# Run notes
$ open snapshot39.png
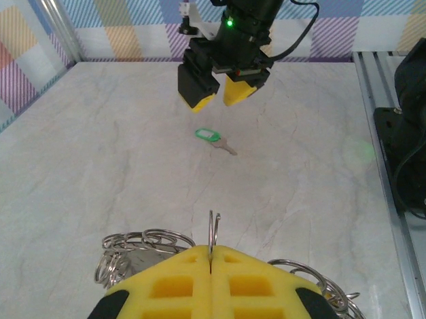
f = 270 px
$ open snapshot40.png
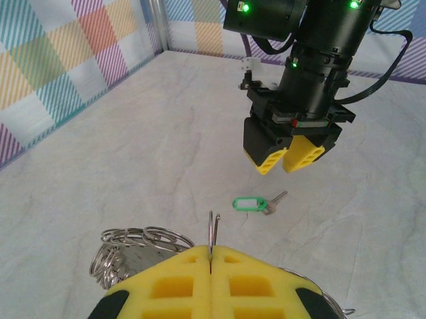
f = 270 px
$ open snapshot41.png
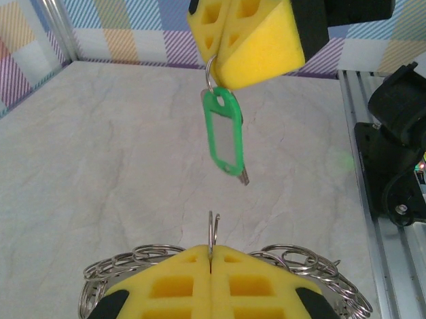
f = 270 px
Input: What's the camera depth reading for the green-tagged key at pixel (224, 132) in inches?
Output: The green-tagged key at pixel (224, 132) lies at roughly 4.8 inches from the camera.
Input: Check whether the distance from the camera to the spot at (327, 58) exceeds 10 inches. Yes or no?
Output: Yes
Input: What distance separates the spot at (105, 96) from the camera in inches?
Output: The scene depth at the spot at (105, 96) is 24.0 inches.
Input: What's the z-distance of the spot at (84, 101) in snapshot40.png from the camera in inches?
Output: The distance between the camera and the spot at (84, 101) in snapshot40.png comes out to 26.4 inches.
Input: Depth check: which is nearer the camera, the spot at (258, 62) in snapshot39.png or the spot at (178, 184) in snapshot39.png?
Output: In the comparison between the spot at (258, 62) in snapshot39.png and the spot at (178, 184) in snapshot39.png, the closer to the camera is the spot at (258, 62) in snapshot39.png.
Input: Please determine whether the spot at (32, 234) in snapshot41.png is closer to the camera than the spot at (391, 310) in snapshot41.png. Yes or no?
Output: No
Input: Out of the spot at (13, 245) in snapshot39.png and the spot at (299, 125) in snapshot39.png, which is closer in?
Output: Of the spot at (299, 125) in snapshot39.png and the spot at (13, 245) in snapshot39.png, the one nearer the lens is the spot at (13, 245) in snapshot39.png.
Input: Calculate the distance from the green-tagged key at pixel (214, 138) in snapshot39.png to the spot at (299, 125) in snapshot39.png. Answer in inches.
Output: The 3D distance between the green-tagged key at pixel (214, 138) in snapshot39.png and the spot at (299, 125) in snapshot39.png comes to 5.8 inches.
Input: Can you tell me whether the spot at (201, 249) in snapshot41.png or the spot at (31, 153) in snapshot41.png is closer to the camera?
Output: When the spot at (201, 249) in snapshot41.png and the spot at (31, 153) in snapshot41.png are compared by distance to the camera, the closer is the spot at (201, 249) in snapshot41.png.
